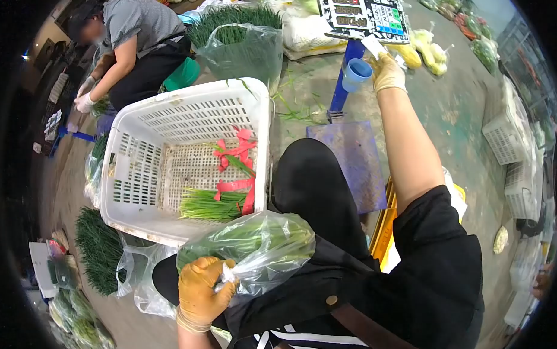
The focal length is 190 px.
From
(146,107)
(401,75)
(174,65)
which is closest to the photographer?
(401,75)

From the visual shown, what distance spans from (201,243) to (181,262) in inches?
3.01

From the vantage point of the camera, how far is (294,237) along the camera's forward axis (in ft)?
0.907

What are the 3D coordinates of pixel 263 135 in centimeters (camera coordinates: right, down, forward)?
(-3.7, -9.7, 45.4)

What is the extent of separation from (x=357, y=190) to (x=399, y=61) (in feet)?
2.518

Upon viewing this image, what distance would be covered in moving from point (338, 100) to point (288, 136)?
0.277 m

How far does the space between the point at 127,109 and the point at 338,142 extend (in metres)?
0.891

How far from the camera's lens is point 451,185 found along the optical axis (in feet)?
1.509

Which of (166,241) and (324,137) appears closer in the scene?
(166,241)

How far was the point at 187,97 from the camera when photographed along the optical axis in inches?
20.86

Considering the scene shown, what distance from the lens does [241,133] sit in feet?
2.700

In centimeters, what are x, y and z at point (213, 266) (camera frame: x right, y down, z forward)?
(-10.0, 14.0, 24.7)

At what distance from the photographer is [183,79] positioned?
0.881 metres

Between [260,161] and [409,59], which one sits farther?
[409,59]

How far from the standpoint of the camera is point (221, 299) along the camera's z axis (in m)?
0.227

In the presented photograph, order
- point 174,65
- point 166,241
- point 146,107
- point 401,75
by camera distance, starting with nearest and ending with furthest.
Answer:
point 401,75 < point 166,241 < point 146,107 < point 174,65

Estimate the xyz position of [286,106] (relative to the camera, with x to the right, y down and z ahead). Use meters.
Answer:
(0.034, -0.317, 0.828)

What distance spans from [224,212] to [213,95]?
1.497 ft

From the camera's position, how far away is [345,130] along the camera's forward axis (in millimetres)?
714

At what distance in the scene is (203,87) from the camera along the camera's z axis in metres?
0.506

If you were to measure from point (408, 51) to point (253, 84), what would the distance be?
0.942 m

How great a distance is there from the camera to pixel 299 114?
81.4 cm

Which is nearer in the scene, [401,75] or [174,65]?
[401,75]
